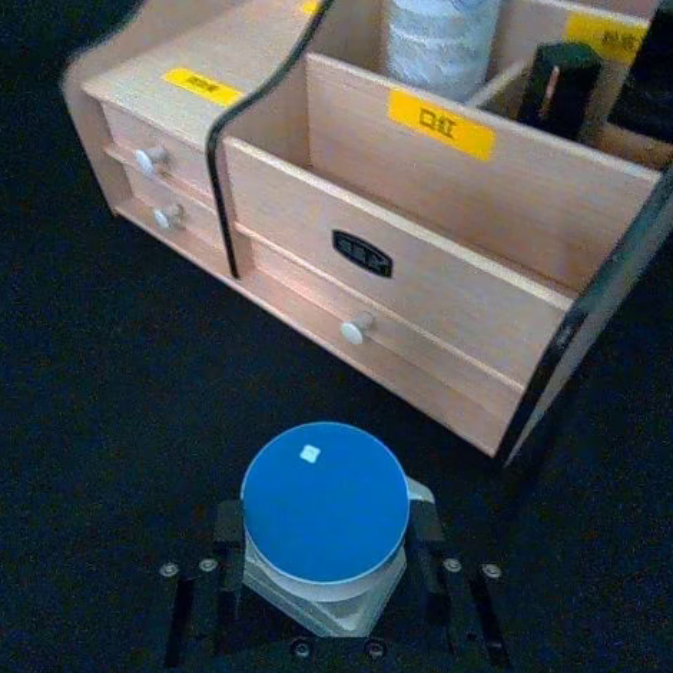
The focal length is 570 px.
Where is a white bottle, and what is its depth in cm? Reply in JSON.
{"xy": [438, 39], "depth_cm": 22.2}
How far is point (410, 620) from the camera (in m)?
0.203
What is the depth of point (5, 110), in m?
0.450
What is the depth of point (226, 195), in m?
0.263
